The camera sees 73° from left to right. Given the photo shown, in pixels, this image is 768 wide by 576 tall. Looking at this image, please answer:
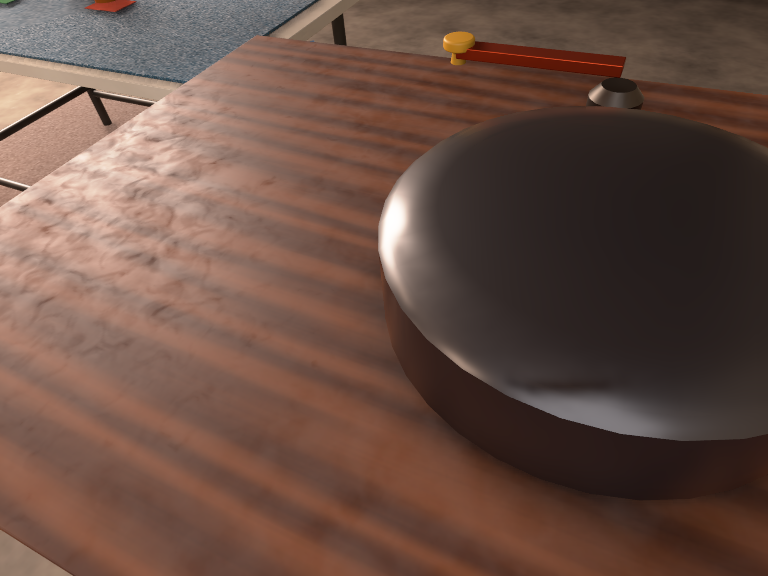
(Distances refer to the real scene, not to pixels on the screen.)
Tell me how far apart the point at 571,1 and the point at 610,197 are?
3.781 meters

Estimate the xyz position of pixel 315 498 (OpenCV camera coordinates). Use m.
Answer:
(-0.049, 0.152, 0.374)

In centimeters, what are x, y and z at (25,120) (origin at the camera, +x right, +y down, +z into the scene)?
(-161.7, -75.5, 233.3)

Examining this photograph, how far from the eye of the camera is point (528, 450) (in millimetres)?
349

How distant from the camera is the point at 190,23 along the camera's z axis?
4.750 feet

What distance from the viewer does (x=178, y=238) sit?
59.1 cm

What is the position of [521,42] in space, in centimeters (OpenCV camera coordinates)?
(82.5, -147.3, 310.4)

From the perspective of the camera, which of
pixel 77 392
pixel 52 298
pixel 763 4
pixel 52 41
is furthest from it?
pixel 763 4

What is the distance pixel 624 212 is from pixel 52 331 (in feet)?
1.737

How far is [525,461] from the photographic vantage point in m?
0.361

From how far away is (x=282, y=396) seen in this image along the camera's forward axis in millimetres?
435

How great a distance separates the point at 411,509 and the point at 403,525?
1.2 cm

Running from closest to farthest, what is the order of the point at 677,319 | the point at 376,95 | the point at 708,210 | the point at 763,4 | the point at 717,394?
the point at 717,394, the point at 677,319, the point at 708,210, the point at 376,95, the point at 763,4

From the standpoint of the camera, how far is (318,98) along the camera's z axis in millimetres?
806

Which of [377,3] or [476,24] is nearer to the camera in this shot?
[476,24]

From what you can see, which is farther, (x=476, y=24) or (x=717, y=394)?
(x=476, y=24)

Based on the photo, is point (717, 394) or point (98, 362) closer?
point (717, 394)

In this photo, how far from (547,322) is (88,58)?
1445 millimetres

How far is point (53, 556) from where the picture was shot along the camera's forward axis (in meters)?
0.358

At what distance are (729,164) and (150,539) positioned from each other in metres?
0.536

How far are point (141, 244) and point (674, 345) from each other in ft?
1.755

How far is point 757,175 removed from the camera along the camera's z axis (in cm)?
42.0

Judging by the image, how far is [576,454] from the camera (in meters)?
0.328
